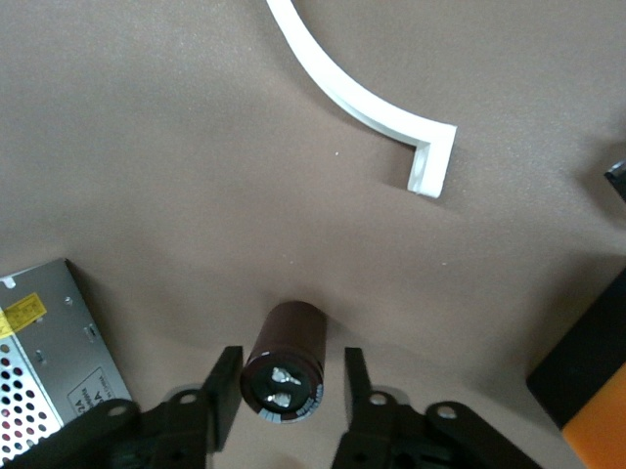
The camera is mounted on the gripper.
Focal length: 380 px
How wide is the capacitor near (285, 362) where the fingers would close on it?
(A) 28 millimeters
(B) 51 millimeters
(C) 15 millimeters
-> A
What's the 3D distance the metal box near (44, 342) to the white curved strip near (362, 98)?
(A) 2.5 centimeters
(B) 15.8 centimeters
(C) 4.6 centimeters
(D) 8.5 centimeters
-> B
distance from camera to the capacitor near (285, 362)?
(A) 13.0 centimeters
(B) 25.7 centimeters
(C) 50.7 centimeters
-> A
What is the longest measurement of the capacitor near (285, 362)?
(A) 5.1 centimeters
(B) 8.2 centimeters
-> A
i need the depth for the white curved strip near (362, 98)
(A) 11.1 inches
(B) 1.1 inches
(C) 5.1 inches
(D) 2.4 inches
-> C
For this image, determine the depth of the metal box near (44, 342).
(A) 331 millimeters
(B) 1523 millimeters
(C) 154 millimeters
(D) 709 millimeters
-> C
